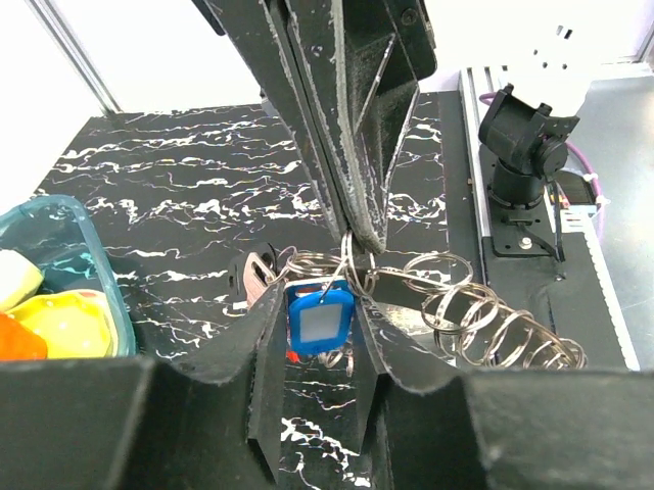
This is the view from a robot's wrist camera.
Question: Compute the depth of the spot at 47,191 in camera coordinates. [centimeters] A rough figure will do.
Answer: 69cm

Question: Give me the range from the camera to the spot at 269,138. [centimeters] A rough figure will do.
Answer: 68cm

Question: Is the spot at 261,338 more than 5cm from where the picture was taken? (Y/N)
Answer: Y

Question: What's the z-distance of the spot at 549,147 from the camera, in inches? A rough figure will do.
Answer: 16in

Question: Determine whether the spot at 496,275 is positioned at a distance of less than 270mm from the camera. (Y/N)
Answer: N

